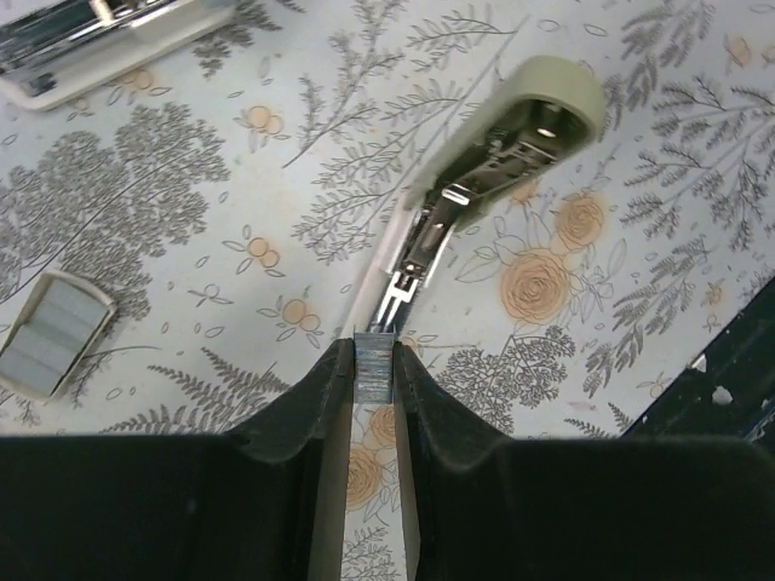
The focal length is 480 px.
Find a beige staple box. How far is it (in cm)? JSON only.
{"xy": [53, 334], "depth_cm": 21.9}
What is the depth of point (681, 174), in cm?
25.4
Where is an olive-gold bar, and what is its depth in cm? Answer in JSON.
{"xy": [533, 114], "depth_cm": 13.0}
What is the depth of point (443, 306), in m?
0.251
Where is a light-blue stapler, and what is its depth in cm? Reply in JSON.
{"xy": [97, 36], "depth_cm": 18.3}
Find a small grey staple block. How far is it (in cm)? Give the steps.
Pixel: (372, 374)
Edges: (374, 333), (374, 403)
Span in pixels = 403 - 333 = 70 px
Physical span ~ 2.2 cm
Depth = focal length * physical span / span in pixels = 480 * 2.2 / 70 = 15.1 cm
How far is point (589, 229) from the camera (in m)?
0.253
